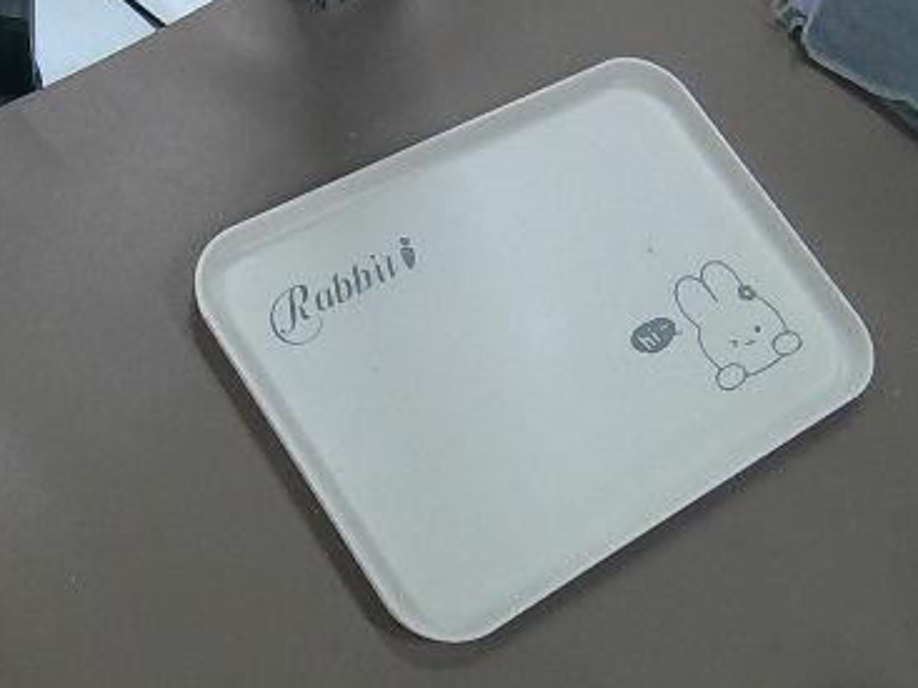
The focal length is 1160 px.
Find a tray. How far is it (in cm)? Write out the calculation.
Location: (519, 336)
Edges: (418, 145), (659, 519)
Size in the image = √((659 - 418)² + (519 - 145)²) = 445 px
True size ≈ 22.2 cm
Distance = focal length · true size / size in the image = 1160 · 22.2 / 445 = 57.9 cm
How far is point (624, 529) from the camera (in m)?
0.543
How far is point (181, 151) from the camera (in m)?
0.564
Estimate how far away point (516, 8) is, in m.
0.640
